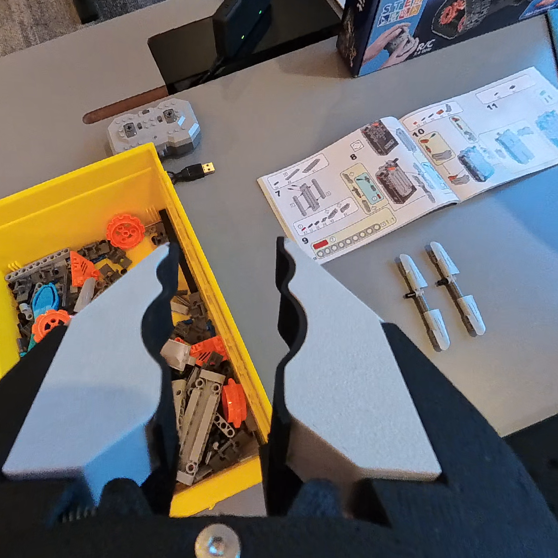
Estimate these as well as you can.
Q1. Is it the case that point (231, 226) lies farther from the camera than point (52, 353)? Answer yes or no.
A1. yes

Q2. Between point (216, 64) and point (16, 430), which is nearer the lens?
A2. Of point (16, 430) and point (216, 64), the lower depth value goes to point (16, 430).

Q3. depth from camera for point (40, 253)
A rough figure will do.
A3. By my estimate, point (40, 253) is 0.38 metres from the camera.

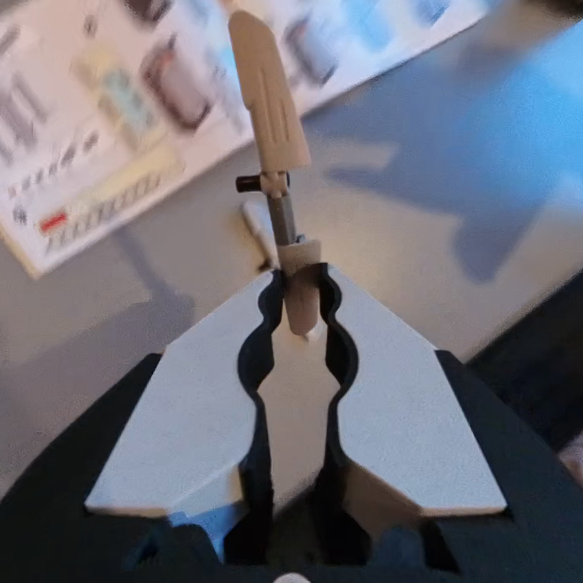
Q4. Is it the case that point (489, 522) lies farther from the camera than point (430, 289)? Answer yes or no.
A4. no

Q5. Between point (3, 66) and point (548, 341), which is nearer the lens?
A5. Of point (548, 341) and point (3, 66), the lower depth value goes to point (3, 66).

Q6. depth from camera for point (122, 353)
A rough figure will do.
A6. By my estimate, point (122, 353) is 0.25 metres from the camera.

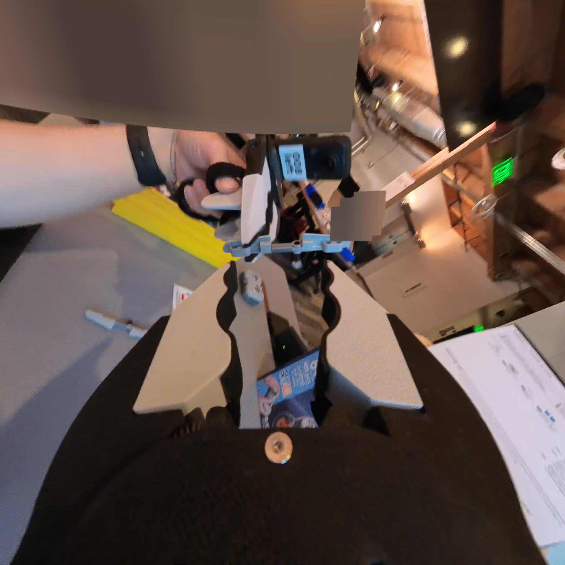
Q7. Is it the case that point (270, 268) lies farther from the camera than point (521, 61)? Answer yes or no.
A7. no

Q8. Between point (476, 156) and point (56, 404), which is nearer the lens?
A8. Of point (56, 404) and point (476, 156), the lower depth value goes to point (56, 404).

Q9. depth from camera for point (559, 49)
A rough figure will do.
A9. By my estimate, point (559, 49) is 2.37 metres from the camera.

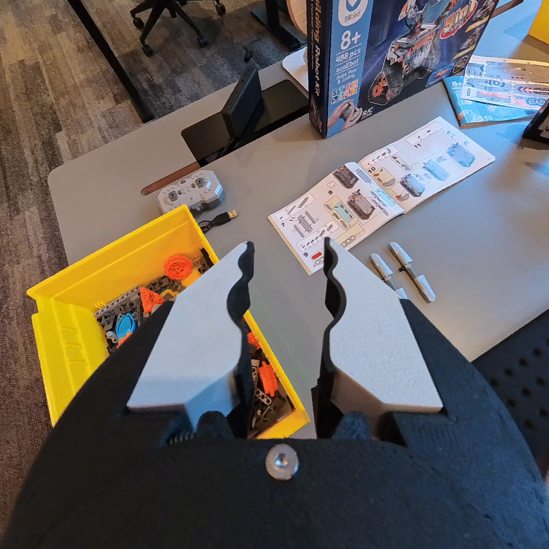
Q10. Is it the case that point (101, 119) lies farther from the camera than point (453, 369)? Answer yes or no.
A10. yes

Q11. Between point (287, 171) and point (17, 224), which is nearer the lens?
A11. Of point (17, 224) and point (287, 171), the lower depth value goes to point (287, 171).

Q12. depth from camera for point (19, 266)
A rough figure will do.
A12. By my estimate, point (19, 266) is 1.44 metres from the camera.

